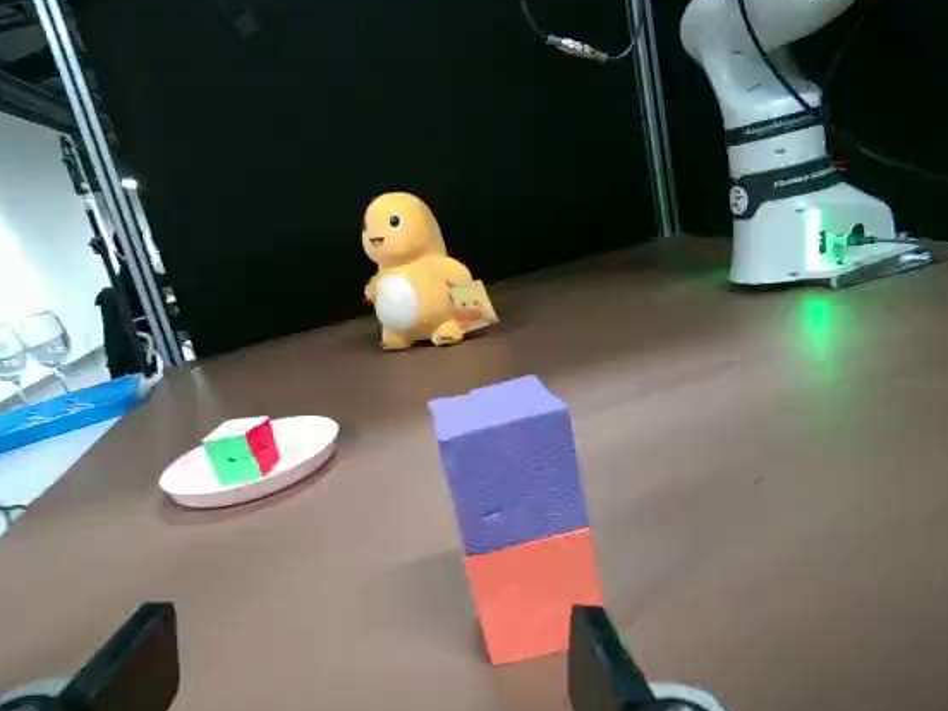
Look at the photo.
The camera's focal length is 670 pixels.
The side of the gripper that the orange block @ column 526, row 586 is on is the right.
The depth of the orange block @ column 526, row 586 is 316 millimeters.
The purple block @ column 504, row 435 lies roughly 150 millimeters from the fingertips.
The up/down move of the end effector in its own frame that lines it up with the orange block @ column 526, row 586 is 59 millimeters down.
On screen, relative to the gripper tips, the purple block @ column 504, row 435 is higher.
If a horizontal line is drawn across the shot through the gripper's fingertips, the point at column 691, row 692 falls below it.
